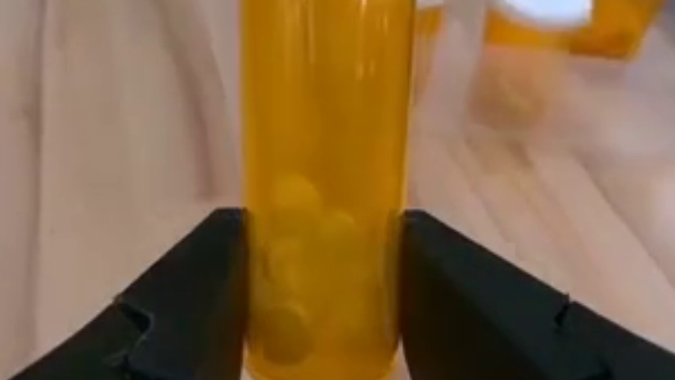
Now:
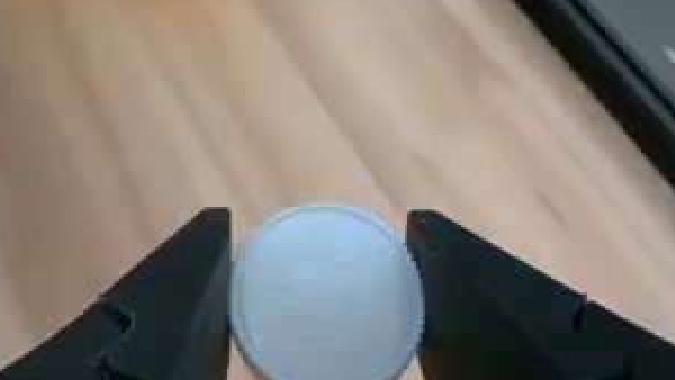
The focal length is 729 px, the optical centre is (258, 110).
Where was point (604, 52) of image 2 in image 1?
out of view
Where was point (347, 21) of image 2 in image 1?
out of view
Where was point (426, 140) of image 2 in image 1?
out of view
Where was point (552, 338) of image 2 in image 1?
on the gripper
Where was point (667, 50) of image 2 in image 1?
out of view
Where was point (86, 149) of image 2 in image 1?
hidden
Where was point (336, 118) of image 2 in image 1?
out of view
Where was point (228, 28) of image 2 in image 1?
[565, 203]
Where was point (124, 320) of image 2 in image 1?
on the gripper
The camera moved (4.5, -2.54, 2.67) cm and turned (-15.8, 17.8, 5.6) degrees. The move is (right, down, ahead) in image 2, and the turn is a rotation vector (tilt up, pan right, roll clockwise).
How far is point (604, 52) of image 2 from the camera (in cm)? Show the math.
In image 1: out of view, so can't triangulate
Depth: about 35.0 cm
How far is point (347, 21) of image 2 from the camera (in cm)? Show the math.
In image 1: out of view, so can't triangulate
Depth: about 35.0 cm
